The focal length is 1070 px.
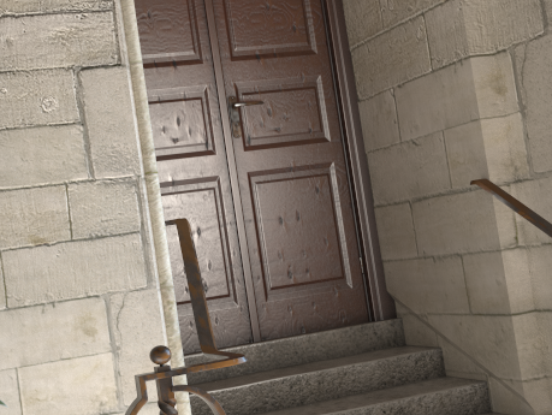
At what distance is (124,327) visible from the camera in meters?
2.50

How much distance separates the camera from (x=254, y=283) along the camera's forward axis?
392 cm

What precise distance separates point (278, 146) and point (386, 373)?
922 mm

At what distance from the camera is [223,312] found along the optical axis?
12.7 ft

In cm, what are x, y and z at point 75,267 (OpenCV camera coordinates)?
(-47, 14, 247)

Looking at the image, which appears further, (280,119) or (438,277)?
(280,119)

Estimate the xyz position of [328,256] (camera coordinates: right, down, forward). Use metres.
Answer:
(0.20, 0.18, 4.05)

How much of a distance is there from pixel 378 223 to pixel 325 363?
24.0 inches

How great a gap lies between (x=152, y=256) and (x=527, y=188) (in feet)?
4.47

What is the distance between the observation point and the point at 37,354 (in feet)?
7.94

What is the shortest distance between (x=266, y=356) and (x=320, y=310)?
11.9 inches

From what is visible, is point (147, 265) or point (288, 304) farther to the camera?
point (288, 304)

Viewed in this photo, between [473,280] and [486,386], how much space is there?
36 centimetres

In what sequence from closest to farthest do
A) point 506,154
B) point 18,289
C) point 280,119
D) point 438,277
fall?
1. point 18,289
2. point 506,154
3. point 438,277
4. point 280,119

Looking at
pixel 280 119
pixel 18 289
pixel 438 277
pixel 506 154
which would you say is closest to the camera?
pixel 18 289

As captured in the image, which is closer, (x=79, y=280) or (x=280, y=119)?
(x=79, y=280)

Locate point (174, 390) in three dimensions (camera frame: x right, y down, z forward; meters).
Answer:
(-0.21, 0.38, 2.19)

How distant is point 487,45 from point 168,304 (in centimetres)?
148

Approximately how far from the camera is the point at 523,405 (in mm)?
3426

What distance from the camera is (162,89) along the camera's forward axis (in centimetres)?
384

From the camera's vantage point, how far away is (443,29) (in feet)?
11.5

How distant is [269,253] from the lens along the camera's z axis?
13.0 ft

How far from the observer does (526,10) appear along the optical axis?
10.7ft
